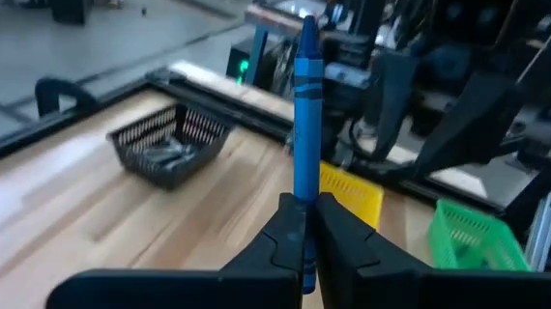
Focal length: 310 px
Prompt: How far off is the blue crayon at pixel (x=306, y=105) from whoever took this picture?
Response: 0.094m.

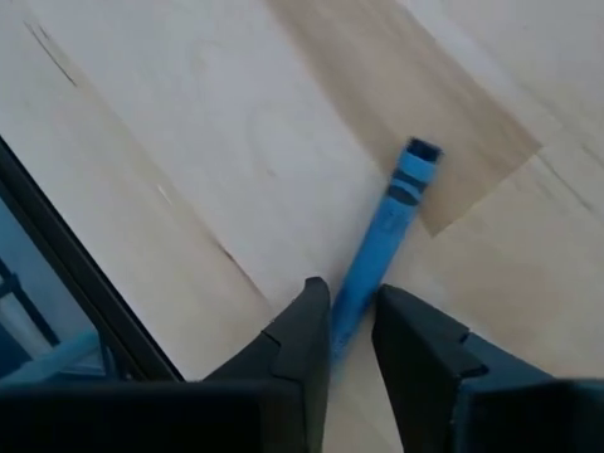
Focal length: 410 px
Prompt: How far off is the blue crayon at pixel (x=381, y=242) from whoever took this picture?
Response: 0.098m.

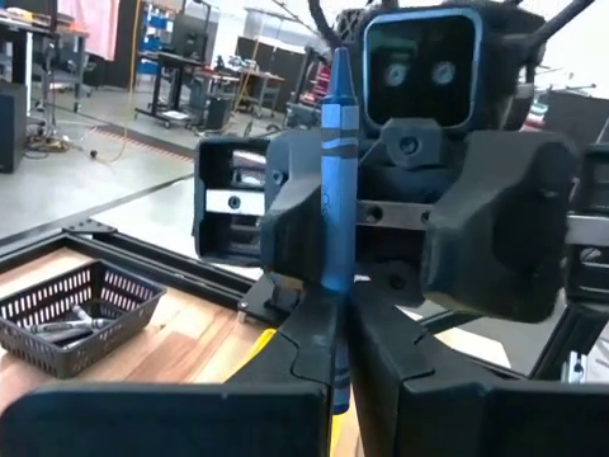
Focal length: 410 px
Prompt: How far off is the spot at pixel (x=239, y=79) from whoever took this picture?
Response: 5.445m.

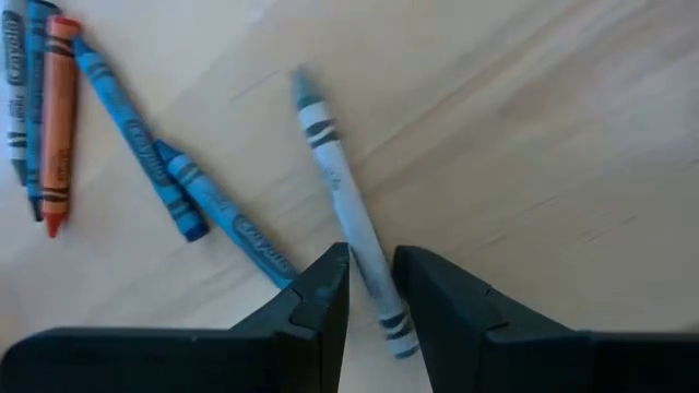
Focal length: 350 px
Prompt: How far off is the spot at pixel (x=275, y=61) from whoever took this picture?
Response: 0.108m.

